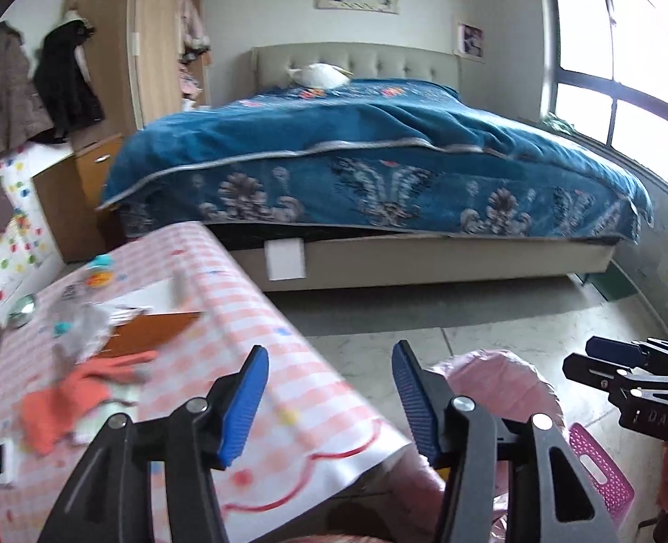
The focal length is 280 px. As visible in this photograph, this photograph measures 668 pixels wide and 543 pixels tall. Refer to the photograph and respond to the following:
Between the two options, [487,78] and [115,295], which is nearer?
[115,295]

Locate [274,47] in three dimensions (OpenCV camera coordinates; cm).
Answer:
(-48.9, -188.5, 177.3)

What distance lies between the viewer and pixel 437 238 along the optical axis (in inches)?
26.44

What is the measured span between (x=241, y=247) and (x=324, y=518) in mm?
619

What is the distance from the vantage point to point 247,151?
0.463 metres

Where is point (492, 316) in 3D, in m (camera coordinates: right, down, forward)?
(0.534, 0.146, 0.833)

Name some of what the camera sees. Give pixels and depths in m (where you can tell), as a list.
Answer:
- orange rag [79, 395]
- pink checked table [275, 378]
- pink perforated stool [605, 467]
- blue blanket [377, 166]: 0.525 m
- brown card [148, 331]: 0.221 m

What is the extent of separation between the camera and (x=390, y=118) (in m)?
0.491

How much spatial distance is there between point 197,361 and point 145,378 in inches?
2.20

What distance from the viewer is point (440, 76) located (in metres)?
1.952

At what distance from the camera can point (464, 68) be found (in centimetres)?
191.2

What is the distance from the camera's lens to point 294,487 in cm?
14.3

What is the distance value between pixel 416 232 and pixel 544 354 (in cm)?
59.9

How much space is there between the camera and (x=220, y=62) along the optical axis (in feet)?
6.022

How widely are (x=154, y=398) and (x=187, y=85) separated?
2366 millimetres

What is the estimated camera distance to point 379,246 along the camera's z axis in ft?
2.205

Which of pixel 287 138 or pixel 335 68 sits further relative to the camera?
pixel 335 68

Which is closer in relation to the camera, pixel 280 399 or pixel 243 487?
pixel 243 487
